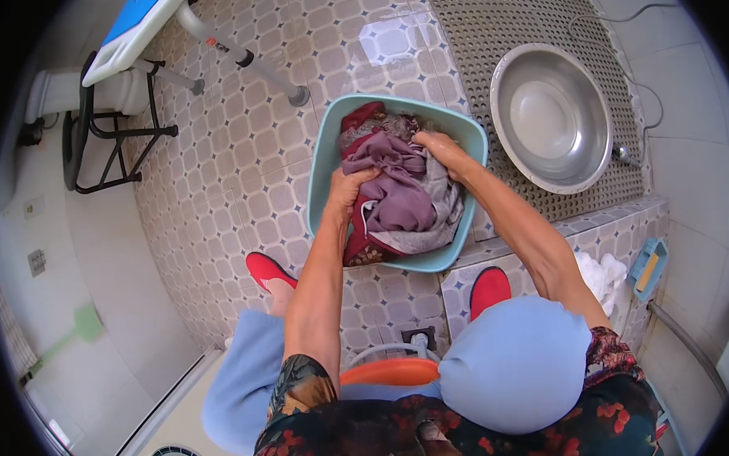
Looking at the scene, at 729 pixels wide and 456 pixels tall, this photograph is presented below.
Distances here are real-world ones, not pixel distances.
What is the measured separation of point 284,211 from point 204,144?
35.2cm

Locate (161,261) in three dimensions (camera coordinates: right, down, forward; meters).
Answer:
(-0.857, 0.126, 0.792)

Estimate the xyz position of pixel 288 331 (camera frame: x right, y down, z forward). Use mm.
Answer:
(-109, 145, 323)

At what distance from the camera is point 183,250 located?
2.412 feet

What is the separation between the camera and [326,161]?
1.599 ft

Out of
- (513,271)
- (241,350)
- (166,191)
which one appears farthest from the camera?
(166,191)

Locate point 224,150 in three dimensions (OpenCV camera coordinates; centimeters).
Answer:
(-39.9, -22.4, 61.3)

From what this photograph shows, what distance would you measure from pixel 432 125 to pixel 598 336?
442 mm

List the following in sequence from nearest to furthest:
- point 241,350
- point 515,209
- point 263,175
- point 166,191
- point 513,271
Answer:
point 515,209, point 241,350, point 513,271, point 263,175, point 166,191

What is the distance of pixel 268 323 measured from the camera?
453mm

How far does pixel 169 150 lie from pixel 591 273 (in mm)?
1254

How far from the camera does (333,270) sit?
15.36 inches

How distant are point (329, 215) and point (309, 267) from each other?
105mm

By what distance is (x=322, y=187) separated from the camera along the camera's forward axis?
49.7 centimetres

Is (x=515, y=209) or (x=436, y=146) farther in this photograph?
(x=436, y=146)

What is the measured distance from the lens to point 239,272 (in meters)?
0.708

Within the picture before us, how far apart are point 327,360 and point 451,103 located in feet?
1.800

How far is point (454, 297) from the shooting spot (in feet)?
1.622

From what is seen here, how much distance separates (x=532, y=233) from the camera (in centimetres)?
28.7

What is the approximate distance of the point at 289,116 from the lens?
56.4 centimetres

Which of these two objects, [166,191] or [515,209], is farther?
[166,191]

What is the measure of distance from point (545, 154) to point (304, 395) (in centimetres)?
61.9

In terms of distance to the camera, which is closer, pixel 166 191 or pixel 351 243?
pixel 351 243
